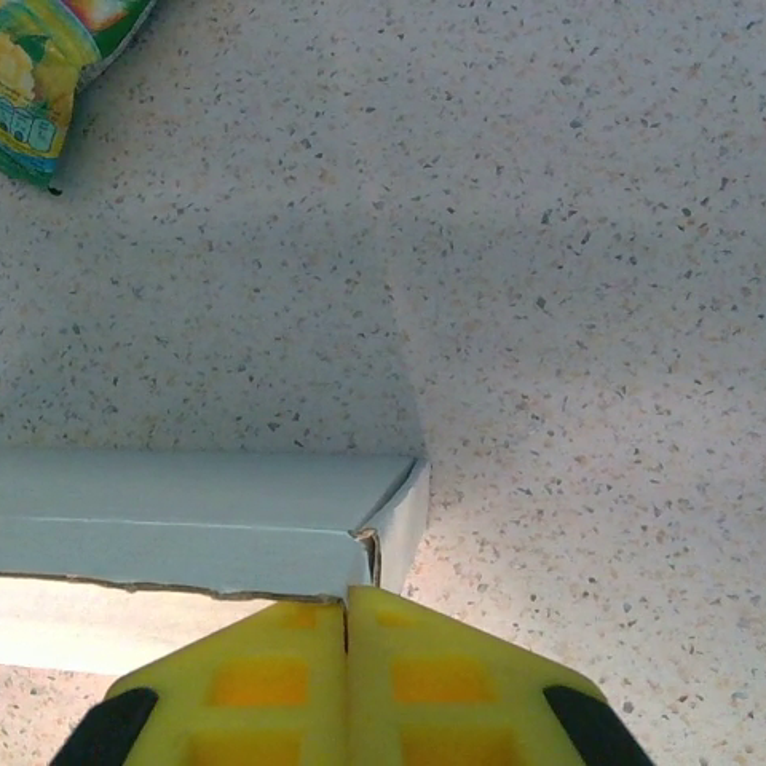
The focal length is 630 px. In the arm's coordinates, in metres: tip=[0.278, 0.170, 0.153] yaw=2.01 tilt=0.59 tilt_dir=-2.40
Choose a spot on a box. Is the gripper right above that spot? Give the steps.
Box: pixel (66, 559)
Where the gripper would land: (422, 521)
Error right in the image: about -0.048 m
Error up in the image: about 0.007 m (as if seen from straight overhead; perspective puts the point's pixel below the landing spot)
Image right, in the arm's axes = (cos(yaw), sin(yaw)) = (cos(2.01), sin(2.01)) = (-0.425, 0.905)
Image up, in the arm's axes = (-sin(yaw), cos(yaw)) = (-0.905, -0.425)
Move = error right * image right + error up * image up = -0.048 * (-0.425, 0.905) + 0.007 * (-0.905, -0.425) = (0.014, -0.046) m
Target = tip + move = (0.278, 0.170) + (0.014, -0.046) = (0.292, 0.124) m
Length of the move = sqrt(0.014^2 + (-0.046)^2) = 0.048 m
Lined up (within 0.02 m)? 0.048 >= 0.02, so no
